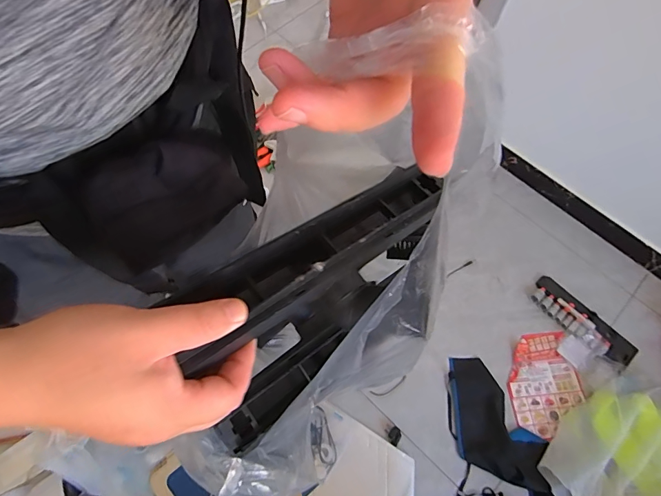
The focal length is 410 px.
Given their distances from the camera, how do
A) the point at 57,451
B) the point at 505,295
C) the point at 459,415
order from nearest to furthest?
the point at 57,451
the point at 459,415
the point at 505,295

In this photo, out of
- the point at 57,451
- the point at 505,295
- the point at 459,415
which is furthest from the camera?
the point at 505,295

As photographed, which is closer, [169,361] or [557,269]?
[169,361]

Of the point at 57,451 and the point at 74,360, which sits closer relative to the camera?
the point at 74,360

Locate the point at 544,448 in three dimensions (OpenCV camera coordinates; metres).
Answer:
(0.554, 0.524, 1.059)

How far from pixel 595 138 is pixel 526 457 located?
965 millimetres

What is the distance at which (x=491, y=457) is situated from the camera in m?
1.045

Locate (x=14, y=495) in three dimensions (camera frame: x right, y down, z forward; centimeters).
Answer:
(-73.5, 57.6, 89.6)

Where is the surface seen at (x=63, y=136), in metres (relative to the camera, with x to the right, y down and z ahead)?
(-0.164, -0.068, 0.249)

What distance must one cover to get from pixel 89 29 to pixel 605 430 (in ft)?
4.338

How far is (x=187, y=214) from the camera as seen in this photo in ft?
0.936

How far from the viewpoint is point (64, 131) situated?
0.247m

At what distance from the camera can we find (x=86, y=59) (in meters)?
0.235

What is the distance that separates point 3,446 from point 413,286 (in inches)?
51.84

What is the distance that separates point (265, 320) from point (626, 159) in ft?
4.583

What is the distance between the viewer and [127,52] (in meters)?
0.259

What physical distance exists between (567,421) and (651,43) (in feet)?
3.290

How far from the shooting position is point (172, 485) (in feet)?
3.227

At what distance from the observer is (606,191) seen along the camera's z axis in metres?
1.364

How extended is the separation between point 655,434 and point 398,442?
62.3cm

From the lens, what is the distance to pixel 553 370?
1.168 metres

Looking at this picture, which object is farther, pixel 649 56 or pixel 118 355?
pixel 649 56

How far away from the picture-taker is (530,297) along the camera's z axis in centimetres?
126.2
